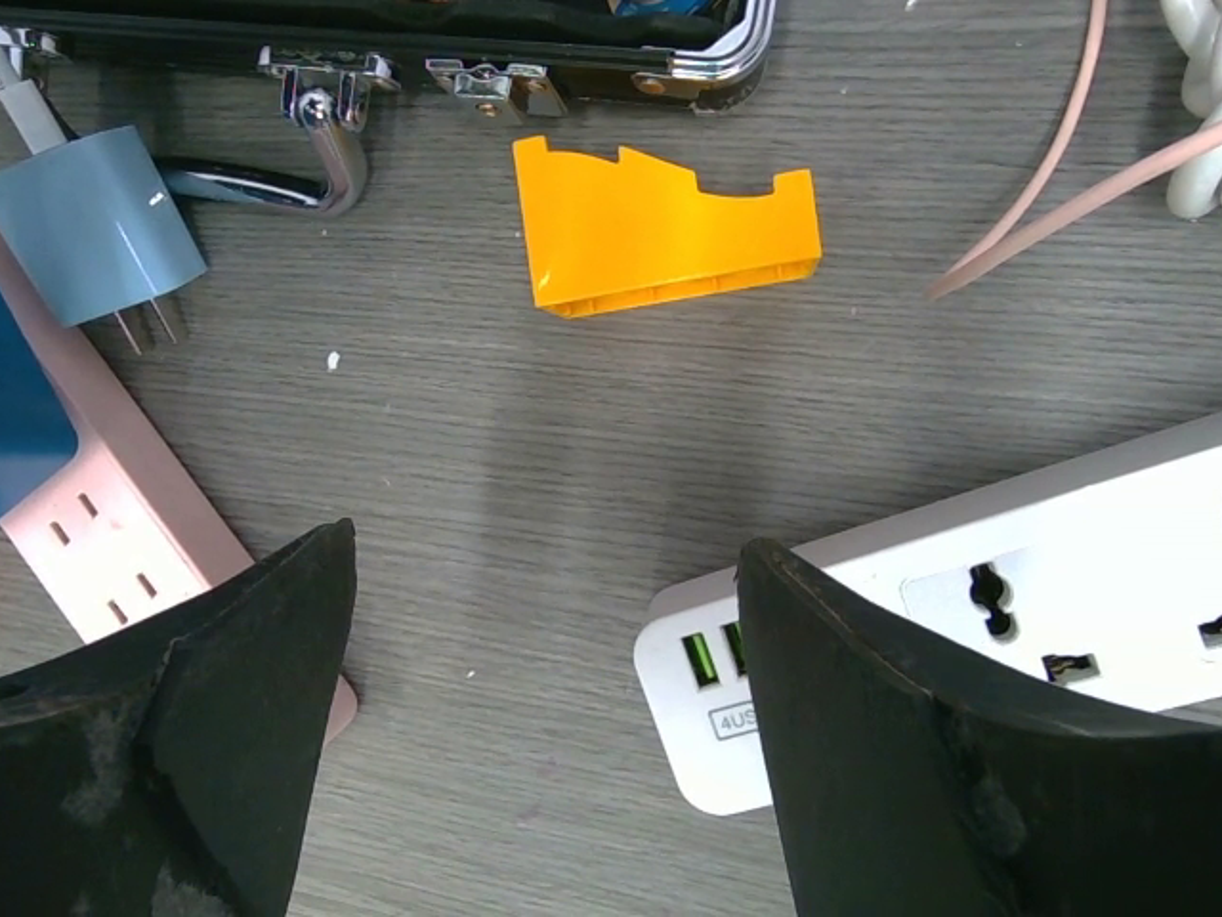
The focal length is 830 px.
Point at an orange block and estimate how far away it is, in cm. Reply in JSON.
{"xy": [636, 239], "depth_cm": 18.3}
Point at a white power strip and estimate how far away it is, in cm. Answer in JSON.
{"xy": [1148, 572], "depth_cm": 16.5}
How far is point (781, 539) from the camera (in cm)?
21.2
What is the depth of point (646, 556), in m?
0.220
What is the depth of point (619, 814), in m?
0.227
